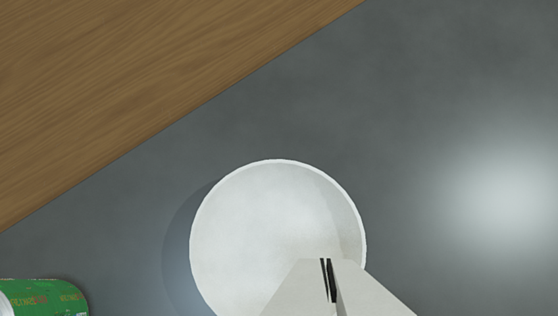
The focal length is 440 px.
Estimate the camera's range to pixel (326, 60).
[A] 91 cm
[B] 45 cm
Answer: B
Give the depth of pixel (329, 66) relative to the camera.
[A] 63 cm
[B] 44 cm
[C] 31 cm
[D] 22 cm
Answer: B
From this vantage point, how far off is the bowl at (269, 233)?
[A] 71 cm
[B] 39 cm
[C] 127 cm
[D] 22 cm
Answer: B
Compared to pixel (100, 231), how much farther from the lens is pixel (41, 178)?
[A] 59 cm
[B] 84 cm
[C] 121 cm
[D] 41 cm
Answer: B
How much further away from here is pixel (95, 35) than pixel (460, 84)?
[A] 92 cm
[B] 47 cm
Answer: A
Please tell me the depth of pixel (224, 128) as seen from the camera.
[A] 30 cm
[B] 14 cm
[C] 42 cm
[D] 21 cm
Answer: C
